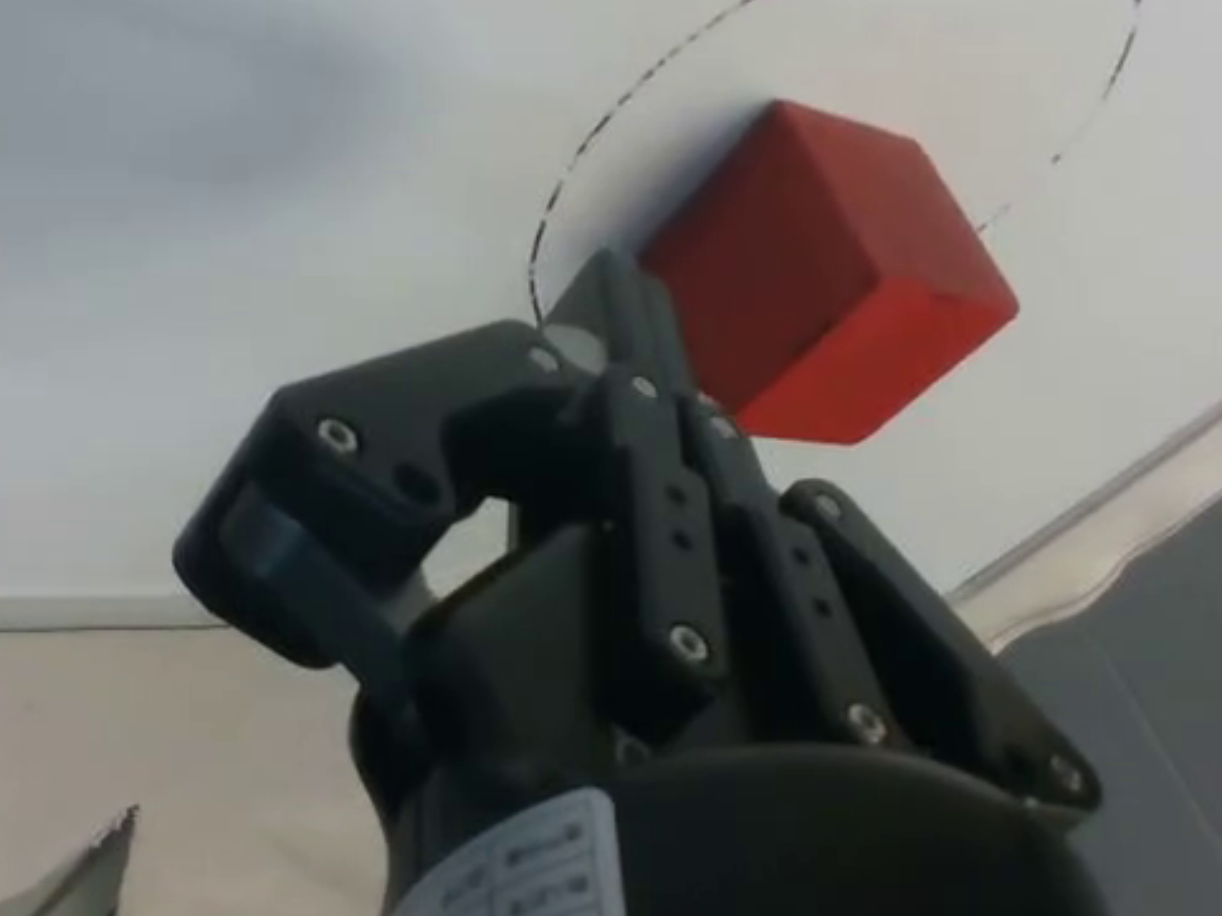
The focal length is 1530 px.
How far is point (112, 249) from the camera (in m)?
0.311
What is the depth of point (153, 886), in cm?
63.7
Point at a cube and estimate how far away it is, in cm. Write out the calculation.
Position in the image: (831, 282)
Edge pixels: (721, 156), (918, 397)
Apparent size = sqrt((918 - 721)^2 + (397 - 156)^2) = 311 px
Actual size: about 6.8 cm
Distance = focal length * actual size / apparent size = 1530 * 6.8 / 311 = 33.5 cm
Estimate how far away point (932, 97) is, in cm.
34.2
